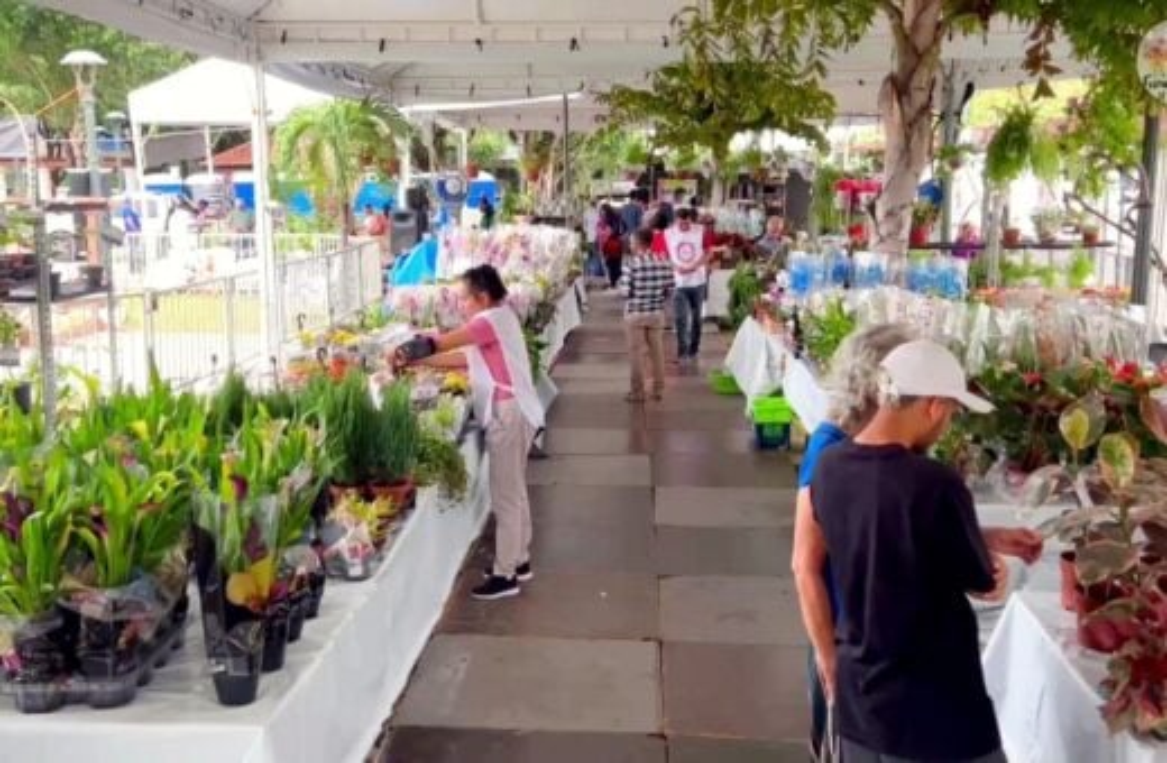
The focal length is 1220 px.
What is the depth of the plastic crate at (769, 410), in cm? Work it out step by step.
Opposite edges: (749, 410), (791, 409)
True span ≈ 28.5 cm
Apparent span = √((791 − 749)² + (410 − 409)²) = 42 px
Depth = focal length × true span / apparent span = 1220 × 28.5 / 42 = 827.9 cm
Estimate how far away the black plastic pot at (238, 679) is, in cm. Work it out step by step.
Opposite edges: (238, 653), (238, 706)
True span ≈ 10.8 cm
Apparent span = 706 − 653 = 53 px
Depth = focal length × true span / apparent span = 1220 × 10.8 / 53 = 248.6 cm
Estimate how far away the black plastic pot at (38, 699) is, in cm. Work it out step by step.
Opposite edges: (13, 698), (65, 696)
True span ≈ 10.4 cm
Apparent span = √((65 − 13)² + (698 − 696)²) = 52 px
Depth = focal length × true span / apparent span = 1220 × 10.4 / 52 = 244.0 cm
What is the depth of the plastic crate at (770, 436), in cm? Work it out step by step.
Opposite edges: (754, 436), (790, 436)
True span ≈ 24.9 cm
Apparent span = 790 − 754 = 36 px
Depth = focal length × true span / apparent span = 1220 × 24.9 / 36 = 843.8 cm
